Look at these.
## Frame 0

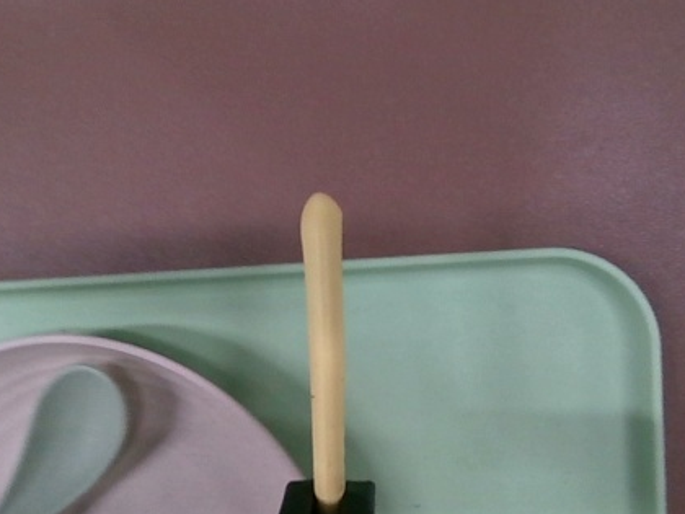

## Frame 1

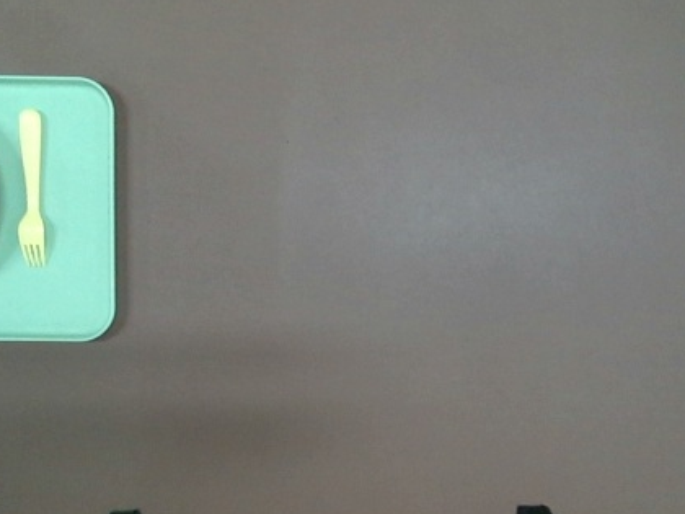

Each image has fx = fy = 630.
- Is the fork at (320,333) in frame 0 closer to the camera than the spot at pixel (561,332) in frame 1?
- Yes.
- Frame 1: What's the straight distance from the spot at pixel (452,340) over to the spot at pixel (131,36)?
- 451 millimeters.
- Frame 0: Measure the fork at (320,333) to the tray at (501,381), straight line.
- 114 millimeters.
